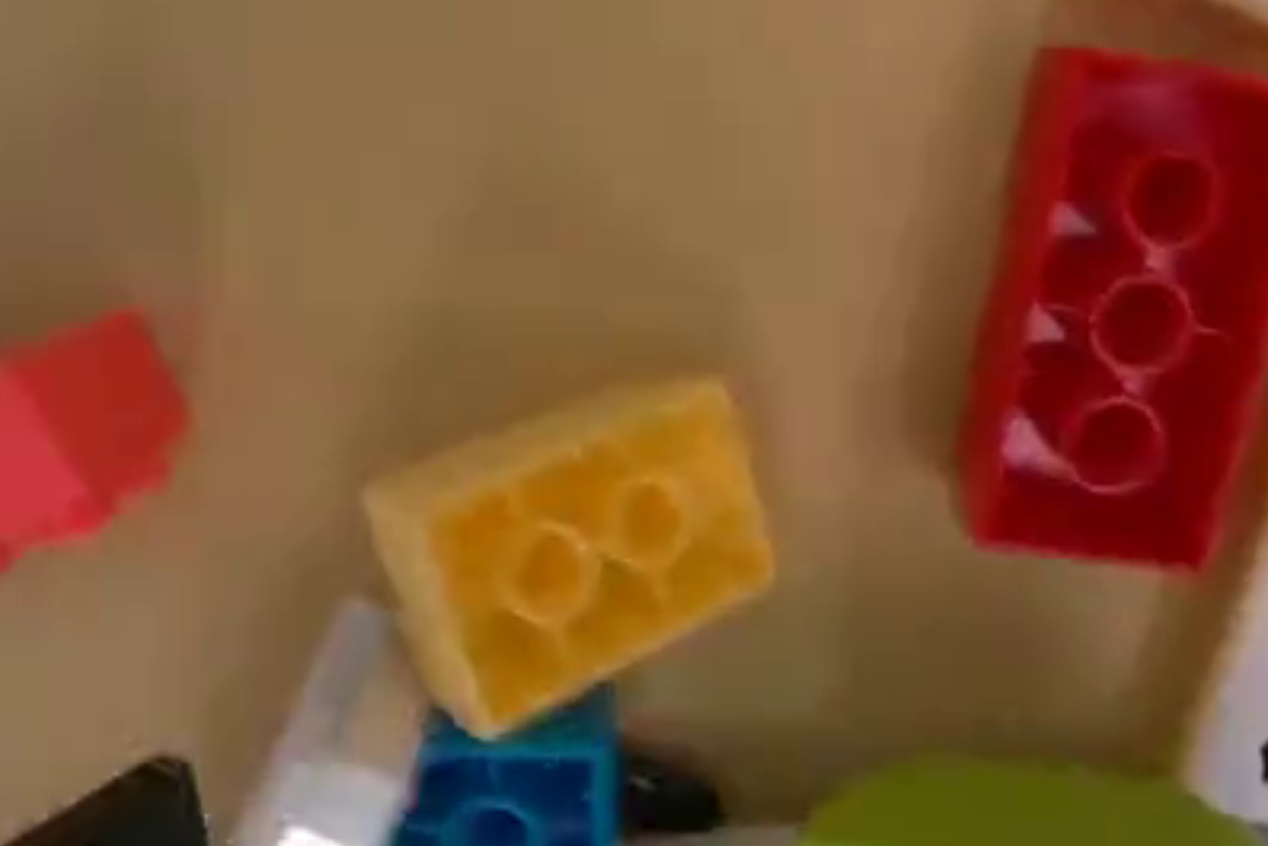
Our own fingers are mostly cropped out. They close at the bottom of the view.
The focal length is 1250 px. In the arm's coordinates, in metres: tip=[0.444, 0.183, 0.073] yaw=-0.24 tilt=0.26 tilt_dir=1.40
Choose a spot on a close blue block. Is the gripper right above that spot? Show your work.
Close blue block: pixel (503, 831)
Where the gripper would land: (755, 492)
Gap right in the image ≈ -0.036 m
Gap up in the image ≈ -0.046 m
Image right, in the arm's axes = (cos(yaw), sin(yaw)) = (cos(-0.24), sin(-0.24)) = (0.971, -0.238)
Image up, in the arm's axes = (-sin(yaw), cos(yaw)) = (0.238, 0.971)
Move = gap right × image right + gap up × image up = -0.036 × (0.971, -0.238) + (-0.046) × (0.238, 0.971) = (-0.046, -0.036) m
New position = tip + move = (0.444, 0.183) + (-0.046, -0.036) = (0.398, 0.147) m
Distance to move = √((-0.046)² + (-0.036)²) = 0.058 m
Lined up (within 0.02 m)? 0.058 ≥ 0.02, so no
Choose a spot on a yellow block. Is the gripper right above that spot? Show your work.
Yellow block: pixel (570, 544)
Where the gripper would land: (755, 492)
Gap right in the image ≈ -0.025 m
Gap up in the image ≈ -0.004 m
Image right, in the arm's axes = (cos(yaw), sin(yaw)) = (cos(-0.24), sin(-0.24)) = (0.971, -0.238)
Image up, in the arm's axes = (-sin(yaw), cos(yaw)) = (0.238, 0.971)
Move = gap right × image right + gap up × image up = -0.025 × (0.971, -0.238) + (-0.004) × (0.238, 0.971) = (-0.025, 0.002) m
New position = tip + move = (0.444, 0.183) + (-0.025, 0.002) = (0.419, 0.185) m
Distance to move = √((-0.025)² + 0.002²) = 0.025 m
Lined up (within 0.02 m)? 0.025 ≥ 0.02, so no
